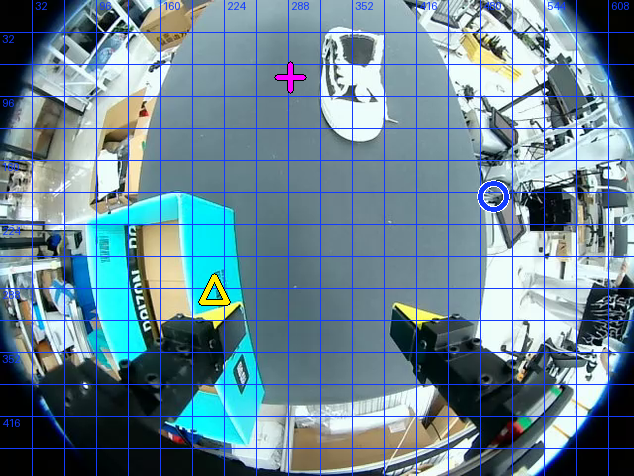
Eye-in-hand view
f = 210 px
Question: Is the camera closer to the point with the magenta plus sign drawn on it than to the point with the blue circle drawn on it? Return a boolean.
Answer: true

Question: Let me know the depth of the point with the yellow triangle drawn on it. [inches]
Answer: 8.5 inches

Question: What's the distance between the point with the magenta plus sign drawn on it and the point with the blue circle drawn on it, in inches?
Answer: 48.9 inches

